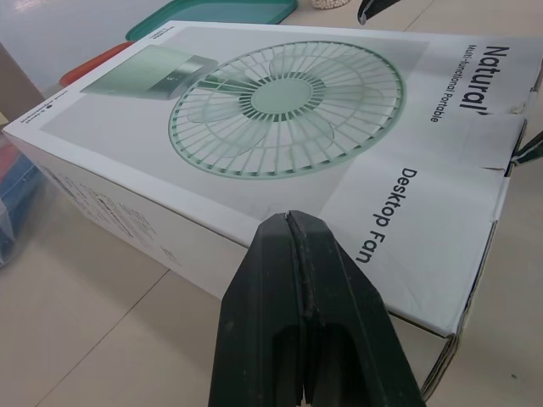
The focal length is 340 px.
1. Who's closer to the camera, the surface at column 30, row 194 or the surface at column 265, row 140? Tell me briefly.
Closer: the surface at column 265, row 140
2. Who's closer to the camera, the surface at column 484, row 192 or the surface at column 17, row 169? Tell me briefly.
Closer: the surface at column 484, row 192
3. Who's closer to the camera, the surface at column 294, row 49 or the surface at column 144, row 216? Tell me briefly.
Closer: the surface at column 144, row 216
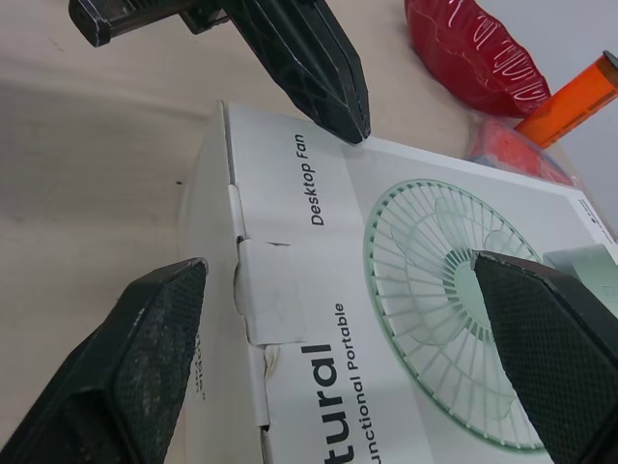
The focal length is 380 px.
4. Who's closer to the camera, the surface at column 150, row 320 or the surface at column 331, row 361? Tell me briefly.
Closer: the surface at column 150, row 320
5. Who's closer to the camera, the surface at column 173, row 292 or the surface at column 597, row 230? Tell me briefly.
Closer: the surface at column 173, row 292
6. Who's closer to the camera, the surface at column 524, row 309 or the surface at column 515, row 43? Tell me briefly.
Closer: the surface at column 524, row 309
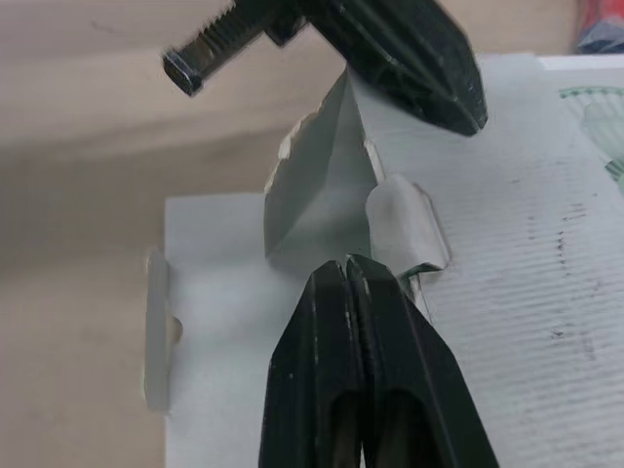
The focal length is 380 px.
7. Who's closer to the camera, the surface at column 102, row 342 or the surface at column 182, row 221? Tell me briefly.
Closer: the surface at column 102, row 342
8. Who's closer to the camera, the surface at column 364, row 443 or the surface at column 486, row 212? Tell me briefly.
Closer: the surface at column 364, row 443
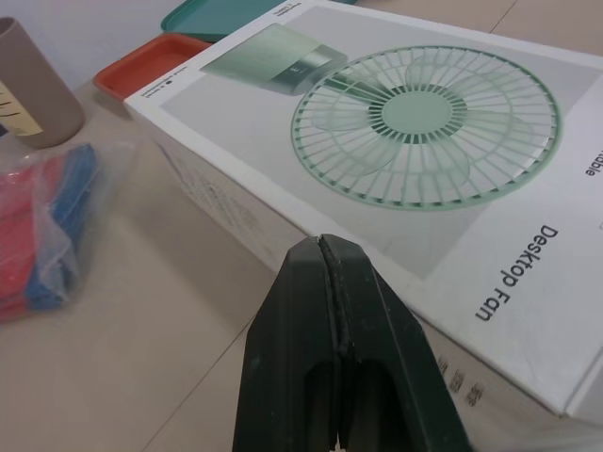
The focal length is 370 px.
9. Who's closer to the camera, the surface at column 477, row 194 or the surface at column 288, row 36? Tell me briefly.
Closer: the surface at column 477, row 194
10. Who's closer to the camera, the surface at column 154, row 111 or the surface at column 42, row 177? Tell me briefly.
Closer: the surface at column 154, row 111
